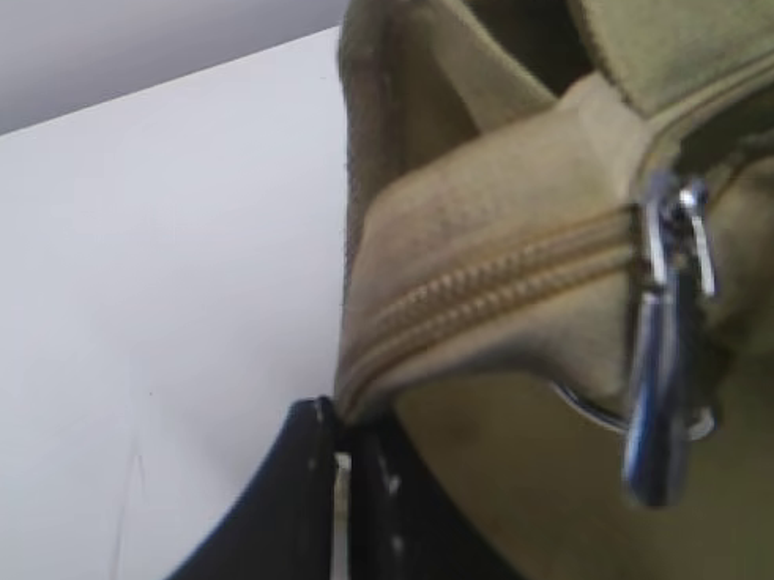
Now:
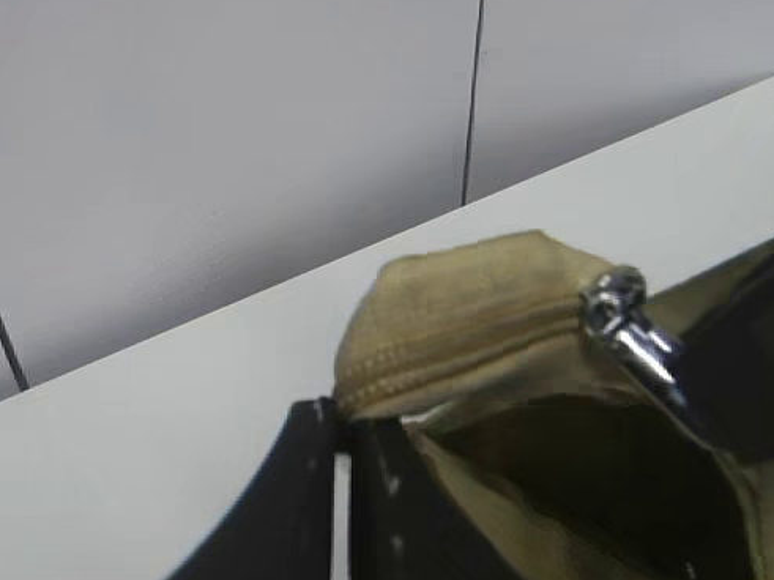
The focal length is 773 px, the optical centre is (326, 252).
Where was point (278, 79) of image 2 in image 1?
out of view
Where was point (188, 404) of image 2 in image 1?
[58, 199]
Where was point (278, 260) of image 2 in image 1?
[165, 60]
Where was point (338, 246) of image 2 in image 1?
[236, 51]
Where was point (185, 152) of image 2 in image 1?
out of view
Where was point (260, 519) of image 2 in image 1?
on the gripper
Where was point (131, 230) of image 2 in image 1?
out of view
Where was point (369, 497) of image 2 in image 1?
on the gripper
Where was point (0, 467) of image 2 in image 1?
out of view
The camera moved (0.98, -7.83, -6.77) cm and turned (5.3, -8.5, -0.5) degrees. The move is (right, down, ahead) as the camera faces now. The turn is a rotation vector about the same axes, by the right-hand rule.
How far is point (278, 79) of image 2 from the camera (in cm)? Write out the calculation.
In image 1: out of view, so can't triangulate
Depth by eye ≈ 47.1 cm
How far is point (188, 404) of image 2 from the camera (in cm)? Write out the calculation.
In image 1: (58, 199)
Lens distortion: small
With the camera's turn undone = (58, 199) rotated by (-5.3, 8.5, 0.5) degrees = (182, 270)
Parallax in y = 270 - 404 = -134 px
Pixels from centre = 270 - 252 = 18 px
Depth = (focal length * move down - pixels from centre * move ahead) / parallax = (773 * (-7.83) - 18 * (-6.77)) / (-134) = (-6052.59 - (-121.86)) / (-134) = -5930.73 / (-134) = 44.3 cm
